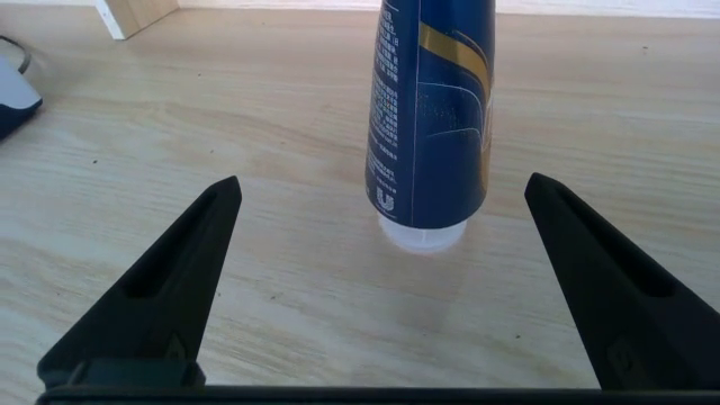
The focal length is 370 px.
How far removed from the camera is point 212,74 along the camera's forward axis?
1.138 ft

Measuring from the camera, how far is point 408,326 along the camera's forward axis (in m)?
0.161

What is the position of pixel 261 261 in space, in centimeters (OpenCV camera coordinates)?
(-5.1, 3.0, 19.2)

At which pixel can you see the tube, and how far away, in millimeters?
(433, 113), 115 millimeters

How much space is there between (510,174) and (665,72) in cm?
18.0

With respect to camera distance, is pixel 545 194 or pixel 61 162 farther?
pixel 61 162

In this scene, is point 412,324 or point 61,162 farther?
point 61,162

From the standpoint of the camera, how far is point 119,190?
0.241m

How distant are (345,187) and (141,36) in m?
0.381

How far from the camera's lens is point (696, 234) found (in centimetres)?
18.1

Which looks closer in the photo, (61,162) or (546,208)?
(546,208)

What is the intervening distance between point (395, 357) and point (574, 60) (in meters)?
0.289

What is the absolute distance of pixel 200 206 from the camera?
0.328 ft

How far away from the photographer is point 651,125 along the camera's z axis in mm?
242

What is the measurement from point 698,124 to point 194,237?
30.6 cm

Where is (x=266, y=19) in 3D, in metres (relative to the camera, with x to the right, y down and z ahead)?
(-0.109, -0.214, 0.429)

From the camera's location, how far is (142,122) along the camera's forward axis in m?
0.300

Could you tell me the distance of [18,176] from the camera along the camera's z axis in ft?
0.863
